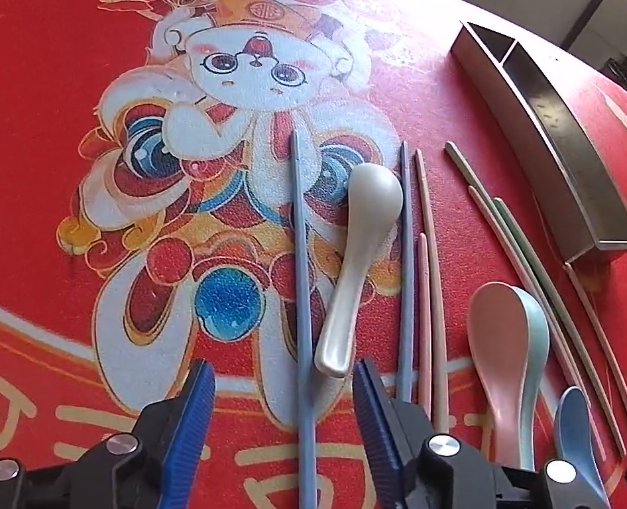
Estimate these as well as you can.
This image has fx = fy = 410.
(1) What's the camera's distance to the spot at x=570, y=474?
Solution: 6.2 centimetres
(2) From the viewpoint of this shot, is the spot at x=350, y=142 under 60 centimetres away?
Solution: Yes
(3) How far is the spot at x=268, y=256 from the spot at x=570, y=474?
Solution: 17.9 centimetres
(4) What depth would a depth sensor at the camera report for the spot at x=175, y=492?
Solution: 6.9 centimetres
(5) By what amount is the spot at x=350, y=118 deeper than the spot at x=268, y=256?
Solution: 7.1 centimetres
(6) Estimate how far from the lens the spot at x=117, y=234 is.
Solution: 20.0 centimetres
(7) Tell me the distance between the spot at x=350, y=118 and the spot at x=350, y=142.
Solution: 2.5 centimetres
